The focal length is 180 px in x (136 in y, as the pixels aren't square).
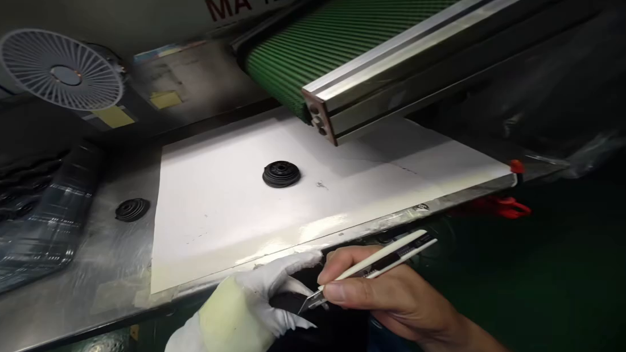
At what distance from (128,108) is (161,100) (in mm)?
98

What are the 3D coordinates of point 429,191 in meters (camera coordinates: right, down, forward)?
(0.162, 0.028, 0.315)

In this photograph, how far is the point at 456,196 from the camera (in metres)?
0.310

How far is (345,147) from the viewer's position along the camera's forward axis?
37.8cm

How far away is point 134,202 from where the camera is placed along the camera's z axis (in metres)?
0.280

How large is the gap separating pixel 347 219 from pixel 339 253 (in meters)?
0.100

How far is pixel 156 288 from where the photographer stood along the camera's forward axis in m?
0.208

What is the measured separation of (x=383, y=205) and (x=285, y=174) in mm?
158

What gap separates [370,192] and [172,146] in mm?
527

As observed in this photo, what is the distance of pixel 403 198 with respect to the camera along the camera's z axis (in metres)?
0.306

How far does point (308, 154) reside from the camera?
0.374 meters

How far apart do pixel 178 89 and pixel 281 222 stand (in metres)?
0.519

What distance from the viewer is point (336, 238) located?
0.867 ft

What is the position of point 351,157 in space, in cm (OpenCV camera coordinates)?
(6.6, -4.5, 36.0)

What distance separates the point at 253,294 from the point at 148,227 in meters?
0.275

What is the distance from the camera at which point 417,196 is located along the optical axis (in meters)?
0.308

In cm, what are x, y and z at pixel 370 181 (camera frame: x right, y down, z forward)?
(8.8, 1.0, 32.5)

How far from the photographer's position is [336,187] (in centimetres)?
31.9
